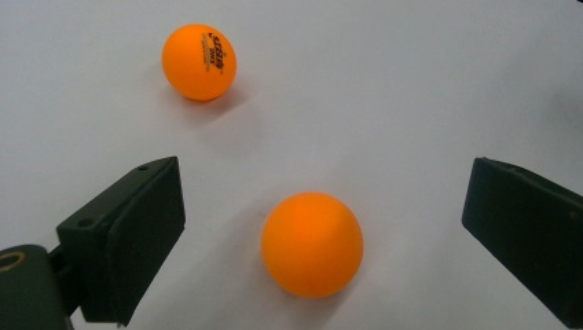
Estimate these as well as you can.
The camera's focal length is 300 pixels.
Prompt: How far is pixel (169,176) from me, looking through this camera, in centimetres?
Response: 8.7 centimetres.

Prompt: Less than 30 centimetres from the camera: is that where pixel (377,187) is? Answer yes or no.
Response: Yes.

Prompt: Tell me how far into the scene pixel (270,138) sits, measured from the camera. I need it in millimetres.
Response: 170 millimetres.

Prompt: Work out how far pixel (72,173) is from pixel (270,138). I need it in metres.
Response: 0.100 metres.

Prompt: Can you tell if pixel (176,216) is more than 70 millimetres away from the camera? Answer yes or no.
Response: Yes.

